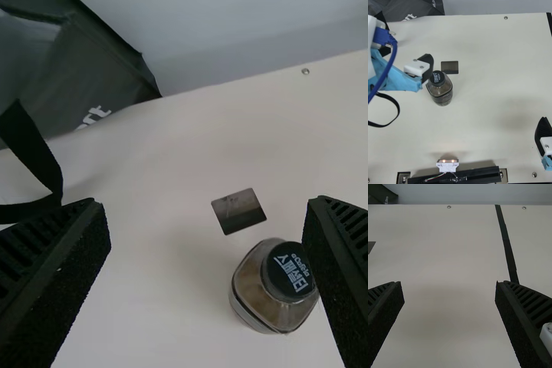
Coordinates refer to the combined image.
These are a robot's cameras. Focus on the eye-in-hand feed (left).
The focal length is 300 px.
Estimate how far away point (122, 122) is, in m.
0.45
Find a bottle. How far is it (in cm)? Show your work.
Location: (258, 287)
Endpoints: (241, 262), (312, 310)
Apparent size = √((312 − 241)² + (310 − 262)²) = 86 px
Actual size ≈ 6.4 cm
Depth = focal length × actual size ÷ apparent size = 300 × 6.4 ÷ 86 = 22.3 cm
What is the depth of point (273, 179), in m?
0.43
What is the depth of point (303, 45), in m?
0.77
